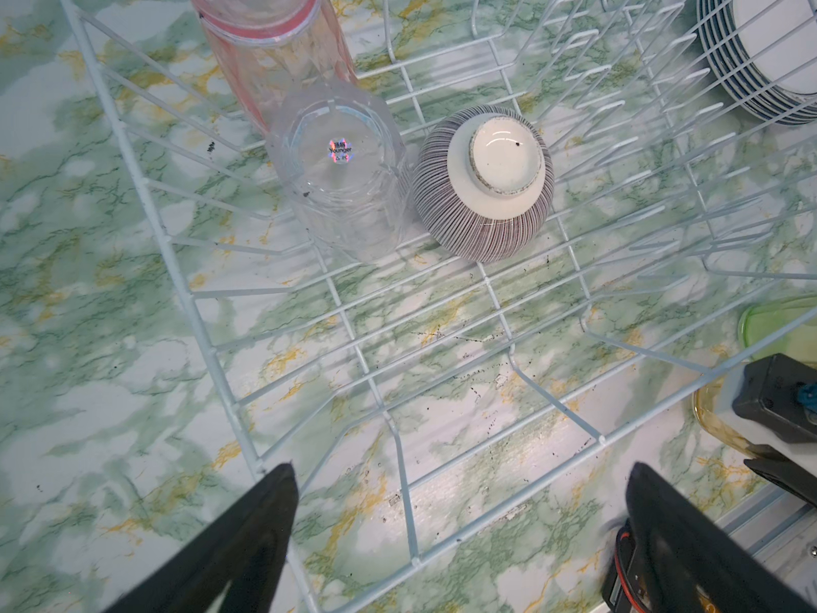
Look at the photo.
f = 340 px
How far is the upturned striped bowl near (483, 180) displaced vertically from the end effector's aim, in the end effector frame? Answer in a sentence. Offset is 0.04 m up.
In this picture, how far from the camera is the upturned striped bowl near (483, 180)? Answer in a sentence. That's 0.22 m.
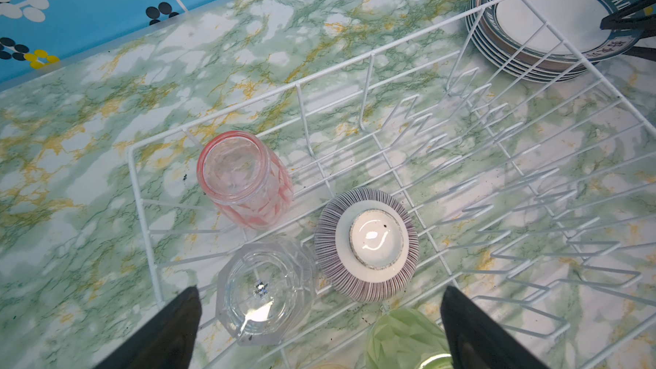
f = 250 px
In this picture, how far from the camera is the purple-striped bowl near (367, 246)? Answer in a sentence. That's 0.22 m.
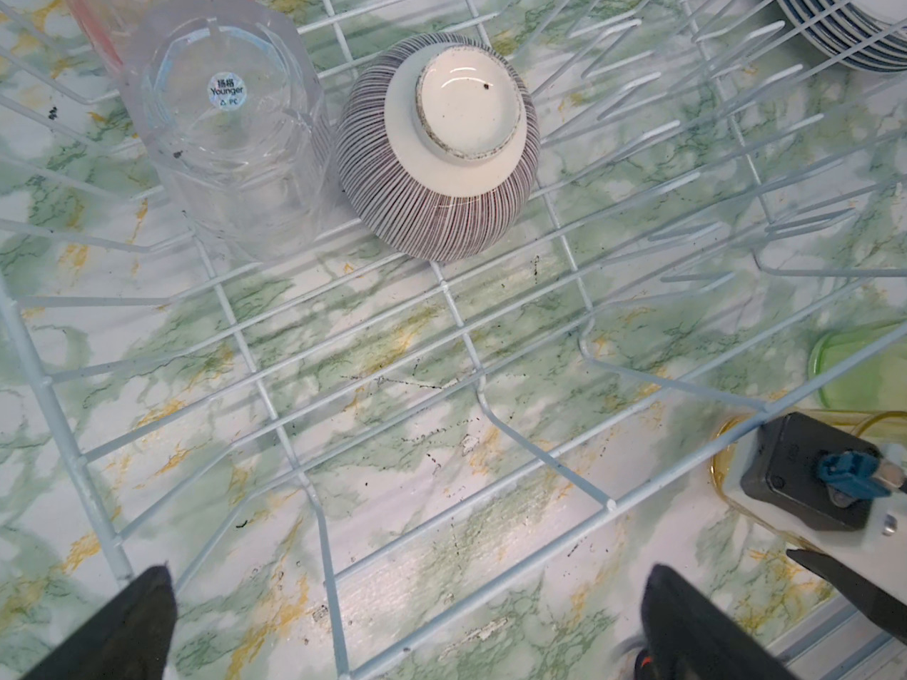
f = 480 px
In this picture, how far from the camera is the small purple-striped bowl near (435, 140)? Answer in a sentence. That's 0.21 m.
